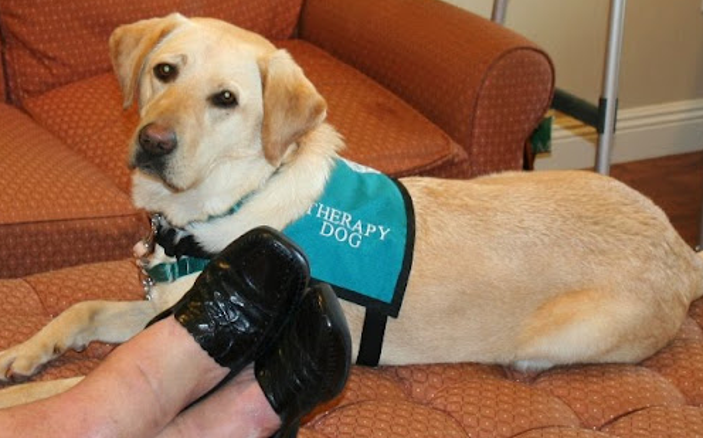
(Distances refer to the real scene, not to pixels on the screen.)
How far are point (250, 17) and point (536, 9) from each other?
149 cm

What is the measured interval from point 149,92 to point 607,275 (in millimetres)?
887

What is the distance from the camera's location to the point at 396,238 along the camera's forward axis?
205cm

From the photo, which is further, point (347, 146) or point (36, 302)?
point (347, 146)

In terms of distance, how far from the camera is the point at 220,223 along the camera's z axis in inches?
82.1

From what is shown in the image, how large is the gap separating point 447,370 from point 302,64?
1.36 meters

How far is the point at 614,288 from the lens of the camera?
2126 mm

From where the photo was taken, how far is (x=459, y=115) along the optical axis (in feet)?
9.68

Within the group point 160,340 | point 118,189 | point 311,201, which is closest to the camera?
point 160,340

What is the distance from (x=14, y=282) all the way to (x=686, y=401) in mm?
1262

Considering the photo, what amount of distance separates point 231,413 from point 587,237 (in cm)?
78

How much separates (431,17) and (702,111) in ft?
7.20

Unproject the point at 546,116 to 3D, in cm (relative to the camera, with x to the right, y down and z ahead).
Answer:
(59, -31, 364)

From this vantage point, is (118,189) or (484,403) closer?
(484,403)

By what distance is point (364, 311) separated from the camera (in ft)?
6.75

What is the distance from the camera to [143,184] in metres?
2.16

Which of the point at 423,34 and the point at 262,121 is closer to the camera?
the point at 262,121

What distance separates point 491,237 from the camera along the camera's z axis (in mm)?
2119

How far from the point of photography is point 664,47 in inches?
190

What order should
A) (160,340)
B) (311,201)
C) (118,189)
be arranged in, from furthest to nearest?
(118,189) → (311,201) → (160,340)

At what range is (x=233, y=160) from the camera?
209cm

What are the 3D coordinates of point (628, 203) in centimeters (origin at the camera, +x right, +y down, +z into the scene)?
(51, -3, 224)

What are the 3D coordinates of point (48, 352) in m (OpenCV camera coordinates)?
(-0.51, 0.22, 1.96)
